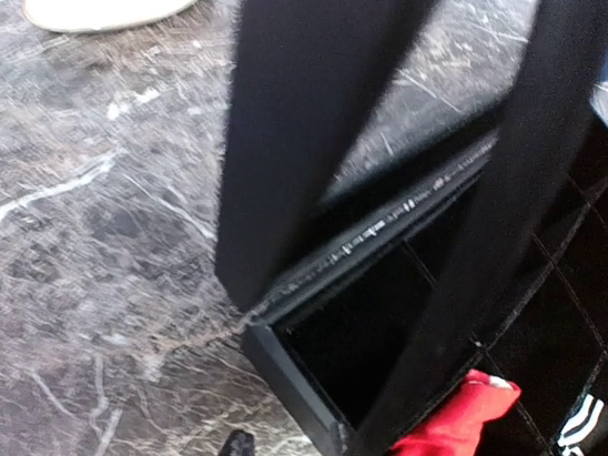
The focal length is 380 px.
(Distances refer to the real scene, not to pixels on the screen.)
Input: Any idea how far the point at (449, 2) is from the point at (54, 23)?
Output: 470mm
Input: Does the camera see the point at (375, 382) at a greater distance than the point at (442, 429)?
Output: Yep
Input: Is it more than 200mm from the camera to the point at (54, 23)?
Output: Yep
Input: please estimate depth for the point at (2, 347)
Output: 172mm
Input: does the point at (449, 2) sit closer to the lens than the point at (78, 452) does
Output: Nope
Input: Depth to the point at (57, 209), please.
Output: 216mm
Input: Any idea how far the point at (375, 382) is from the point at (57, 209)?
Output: 225mm
